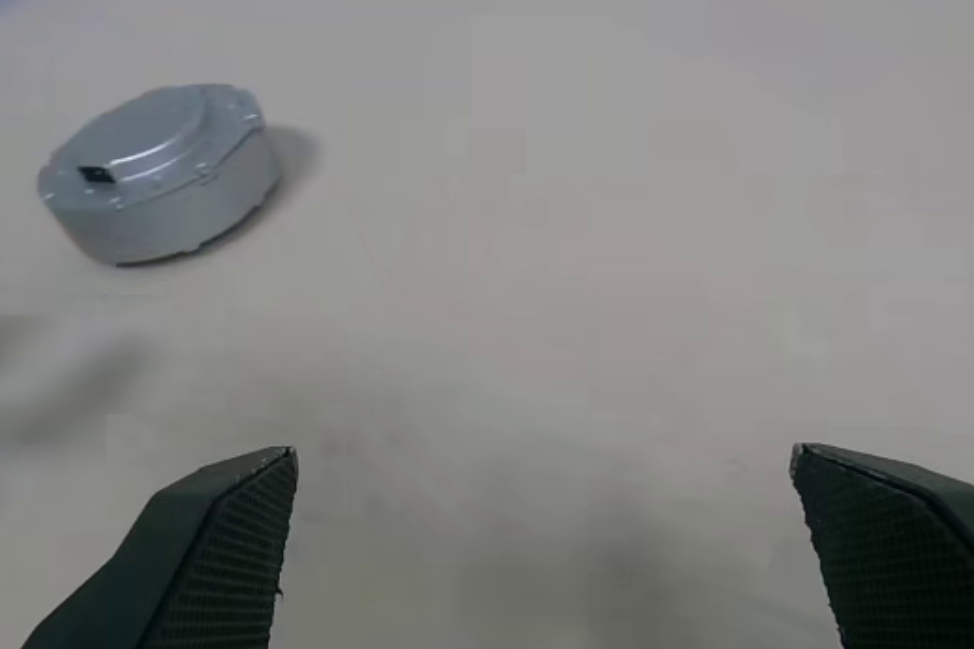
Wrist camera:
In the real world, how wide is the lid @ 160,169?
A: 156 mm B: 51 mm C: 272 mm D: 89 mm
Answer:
D
